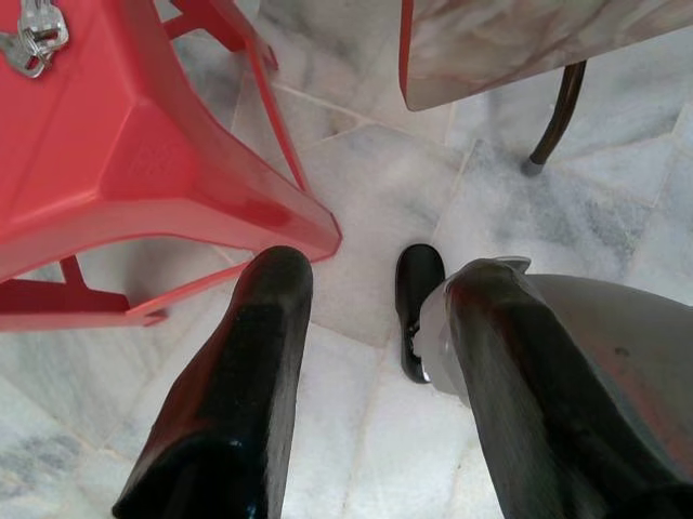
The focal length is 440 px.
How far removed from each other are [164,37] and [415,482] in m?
0.642

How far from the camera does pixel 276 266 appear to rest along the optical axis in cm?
9.4

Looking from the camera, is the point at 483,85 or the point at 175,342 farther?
the point at 175,342

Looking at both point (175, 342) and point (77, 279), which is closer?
point (77, 279)

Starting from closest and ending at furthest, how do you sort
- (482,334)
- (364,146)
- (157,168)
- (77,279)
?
1. (482,334)
2. (157,168)
3. (77,279)
4. (364,146)

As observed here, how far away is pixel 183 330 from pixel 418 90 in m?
0.512

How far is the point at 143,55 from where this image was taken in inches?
8.99

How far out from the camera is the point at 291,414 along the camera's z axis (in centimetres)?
7.9

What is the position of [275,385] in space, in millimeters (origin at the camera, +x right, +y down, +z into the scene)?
(-10, 17, 60)

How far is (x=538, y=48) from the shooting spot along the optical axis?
0.338m

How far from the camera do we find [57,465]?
0.692 m

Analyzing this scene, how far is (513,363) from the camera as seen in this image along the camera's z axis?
68mm

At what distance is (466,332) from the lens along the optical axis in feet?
0.301

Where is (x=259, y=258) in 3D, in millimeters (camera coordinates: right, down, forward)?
(-20, -1, 102)

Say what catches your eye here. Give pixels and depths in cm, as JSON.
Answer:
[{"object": "red stool", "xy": [99, 142], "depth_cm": 21.1}, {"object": "floor", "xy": [357, 184], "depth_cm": 65.4}]

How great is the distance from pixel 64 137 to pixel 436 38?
225 millimetres

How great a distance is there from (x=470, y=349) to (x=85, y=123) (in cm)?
21.2

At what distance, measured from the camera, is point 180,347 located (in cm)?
67.6
